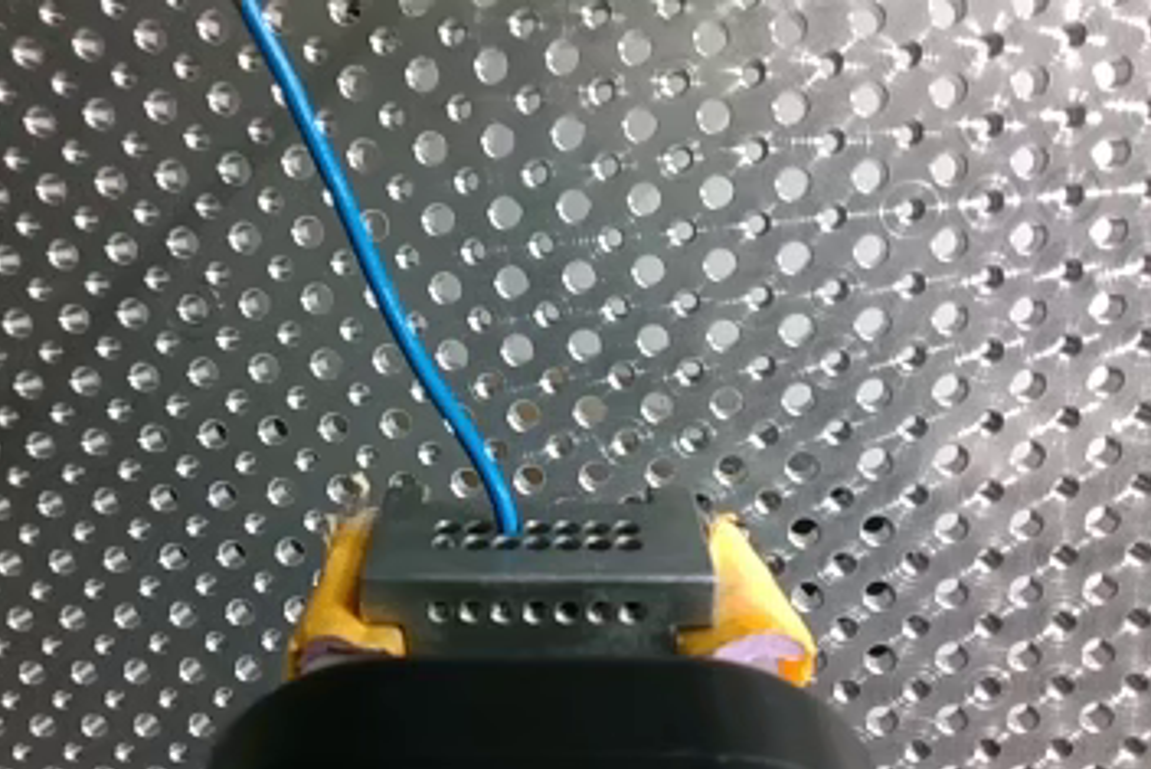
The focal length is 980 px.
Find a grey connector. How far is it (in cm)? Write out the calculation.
Position in the image: (534, 551)
Edges: (361, 571), (711, 576)
Size in the image = √((711 − 361)² + (576 − 571)²) = 350 px
Physical size ≈ 4.4 cm
Distance = focal length × physical size ÷ size in the image = 980 × 4.4 ÷ 350 = 12.3 cm
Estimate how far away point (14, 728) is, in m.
0.349
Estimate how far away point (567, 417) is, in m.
0.295
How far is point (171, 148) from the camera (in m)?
0.296
